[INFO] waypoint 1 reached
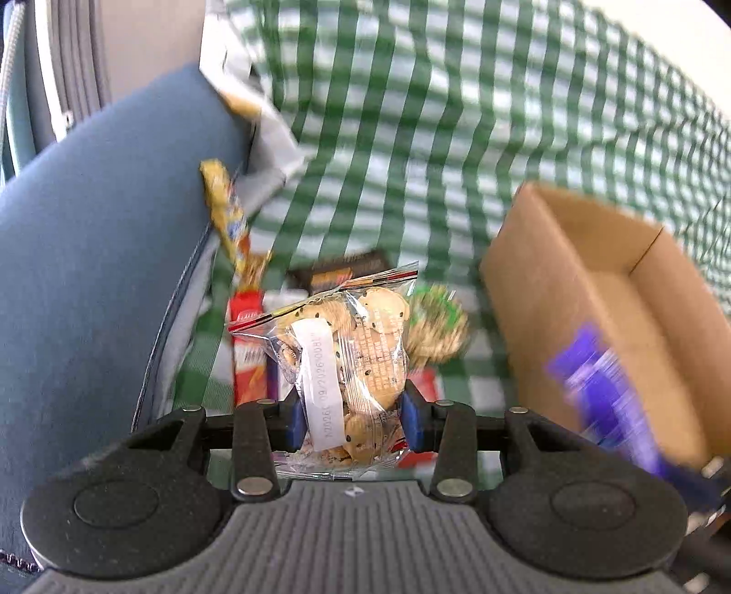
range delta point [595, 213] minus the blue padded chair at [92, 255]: 16.4 centimeters
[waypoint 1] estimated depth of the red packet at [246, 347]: 28.0 centimeters
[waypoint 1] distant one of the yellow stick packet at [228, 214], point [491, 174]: point [491, 174]
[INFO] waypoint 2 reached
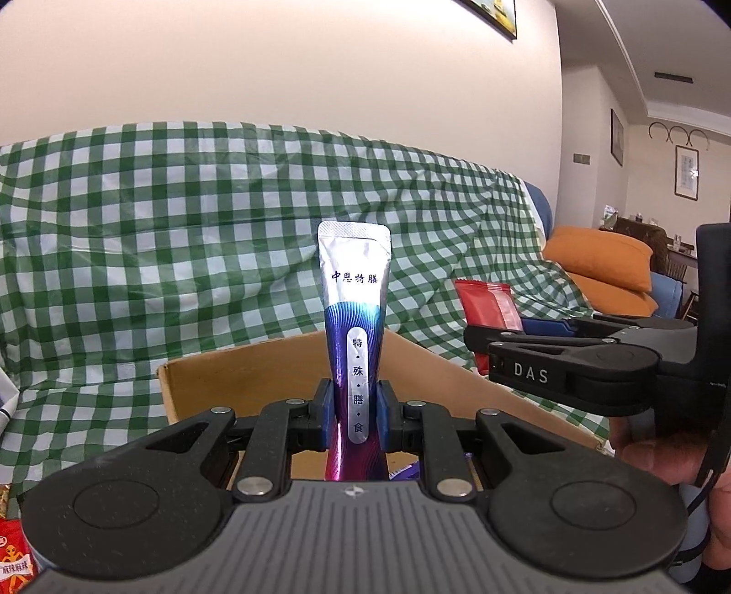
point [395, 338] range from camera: 42.8 centimeters
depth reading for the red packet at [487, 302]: 24.0 centimeters
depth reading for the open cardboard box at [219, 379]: 35.4 centimeters
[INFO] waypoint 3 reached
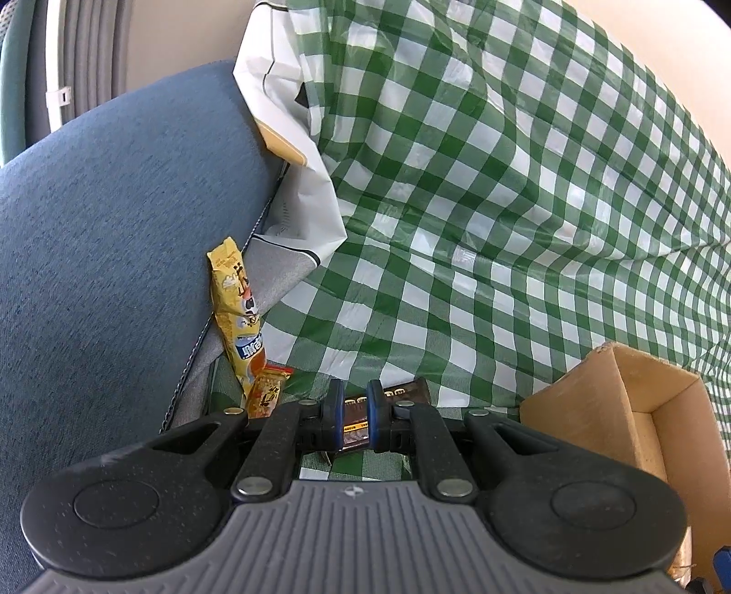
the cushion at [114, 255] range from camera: 13.2 centimeters
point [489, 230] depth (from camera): 44.1 centimeters
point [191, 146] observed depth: 19.7 centimeters
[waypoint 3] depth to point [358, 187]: 42.5 centimeters
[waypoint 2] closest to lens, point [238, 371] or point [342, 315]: point [342, 315]
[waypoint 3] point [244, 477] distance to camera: 6.1 centimeters
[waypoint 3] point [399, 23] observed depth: 27.4 centimeters
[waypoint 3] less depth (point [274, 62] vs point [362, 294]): point [274, 62]
